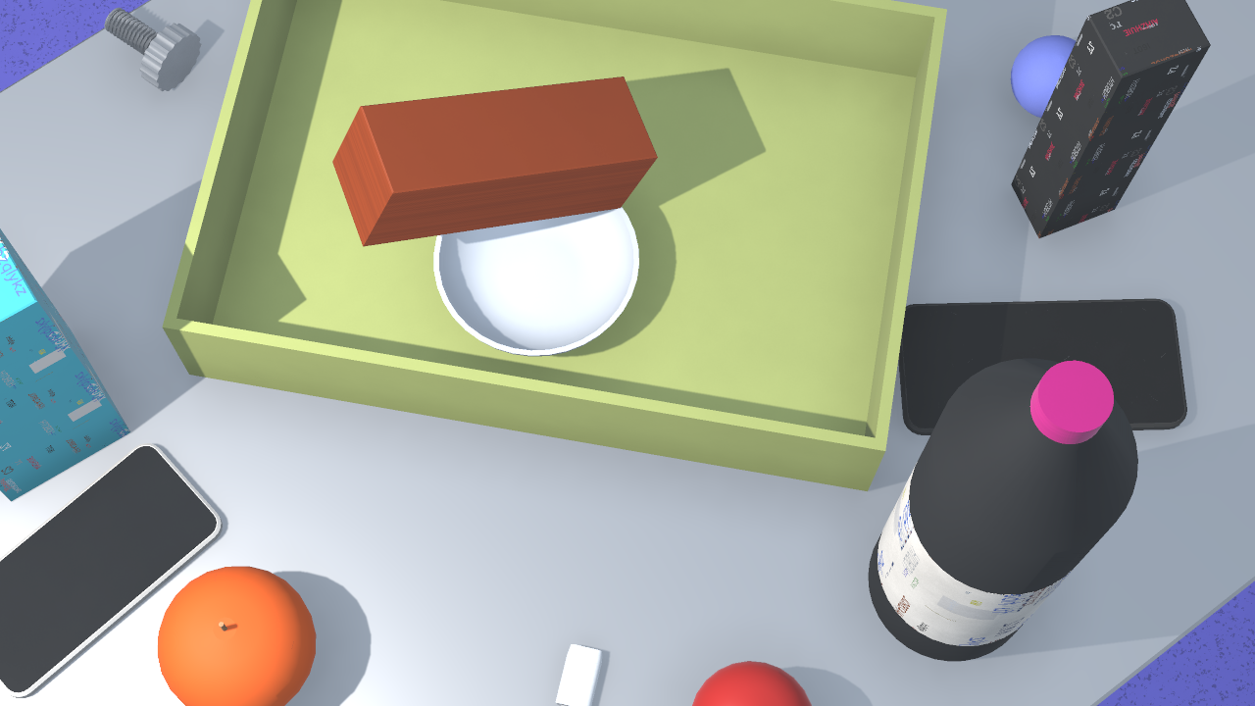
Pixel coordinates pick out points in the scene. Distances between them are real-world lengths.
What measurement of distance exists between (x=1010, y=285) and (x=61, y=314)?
0.54 m

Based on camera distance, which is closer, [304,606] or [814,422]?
[304,606]

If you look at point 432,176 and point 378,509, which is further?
point 378,509

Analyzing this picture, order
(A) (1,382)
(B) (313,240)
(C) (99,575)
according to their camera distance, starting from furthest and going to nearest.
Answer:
(B) (313,240), (C) (99,575), (A) (1,382)

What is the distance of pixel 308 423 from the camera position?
1.13m

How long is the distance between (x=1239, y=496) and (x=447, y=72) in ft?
1.67

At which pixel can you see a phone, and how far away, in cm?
(1044, 332), 114.4 cm

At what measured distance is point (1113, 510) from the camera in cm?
86.9

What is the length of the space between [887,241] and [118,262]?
0.44 metres

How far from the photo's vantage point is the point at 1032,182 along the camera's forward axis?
1.15 meters

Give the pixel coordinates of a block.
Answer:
(491,159)

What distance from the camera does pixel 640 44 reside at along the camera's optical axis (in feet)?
3.96

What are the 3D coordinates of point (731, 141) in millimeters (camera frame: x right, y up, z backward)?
(60, 122, -1187)

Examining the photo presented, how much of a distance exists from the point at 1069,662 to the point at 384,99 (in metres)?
0.50

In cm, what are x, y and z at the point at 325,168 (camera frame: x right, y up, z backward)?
(-17.4, 10.6, -117.8)

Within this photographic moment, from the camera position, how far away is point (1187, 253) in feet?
3.84

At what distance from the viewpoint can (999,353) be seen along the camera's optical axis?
1139 millimetres

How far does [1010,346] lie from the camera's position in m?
1.14

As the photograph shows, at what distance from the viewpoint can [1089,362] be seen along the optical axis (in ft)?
3.73
